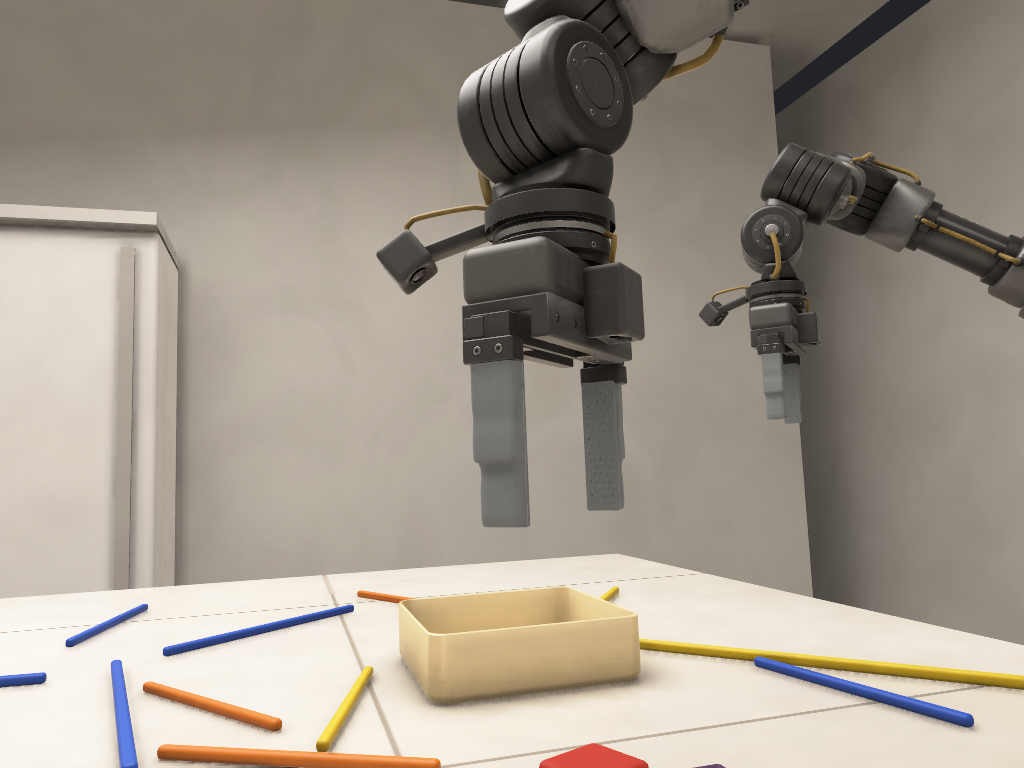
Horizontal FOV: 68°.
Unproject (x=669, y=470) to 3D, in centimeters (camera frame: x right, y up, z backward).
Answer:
(52.8, -29.0, -256.5)

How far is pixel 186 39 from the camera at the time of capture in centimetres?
228.1

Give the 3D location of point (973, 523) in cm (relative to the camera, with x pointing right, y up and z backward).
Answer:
(149.9, -45.3, -248.4)

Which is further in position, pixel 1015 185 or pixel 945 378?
pixel 945 378

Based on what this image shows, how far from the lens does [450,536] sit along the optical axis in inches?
91.76

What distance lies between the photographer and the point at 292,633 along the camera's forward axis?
82.4 cm

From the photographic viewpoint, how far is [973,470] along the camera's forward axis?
8.146 feet

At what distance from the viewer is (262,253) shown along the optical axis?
2271 mm

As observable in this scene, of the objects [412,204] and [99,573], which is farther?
[412,204]

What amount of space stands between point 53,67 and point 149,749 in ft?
7.522

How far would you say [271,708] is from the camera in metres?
0.558

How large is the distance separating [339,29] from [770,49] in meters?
1.681

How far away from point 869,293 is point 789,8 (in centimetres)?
108.1

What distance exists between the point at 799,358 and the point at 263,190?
1.816 meters

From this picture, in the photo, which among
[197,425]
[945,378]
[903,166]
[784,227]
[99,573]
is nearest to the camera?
[784,227]

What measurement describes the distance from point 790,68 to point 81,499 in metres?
3.001

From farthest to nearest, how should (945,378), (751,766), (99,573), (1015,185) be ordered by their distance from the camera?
(945,378), (1015,185), (99,573), (751,766)

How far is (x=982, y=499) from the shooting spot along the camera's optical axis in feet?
8.042

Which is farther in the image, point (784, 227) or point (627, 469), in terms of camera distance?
point (627, 469)

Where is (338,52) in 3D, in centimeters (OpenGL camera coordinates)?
(-54.7, 104.4, -240.9)

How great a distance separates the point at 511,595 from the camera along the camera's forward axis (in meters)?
0.739

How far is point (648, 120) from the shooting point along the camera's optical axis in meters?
2.702

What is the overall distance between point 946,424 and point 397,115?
2.090 metres
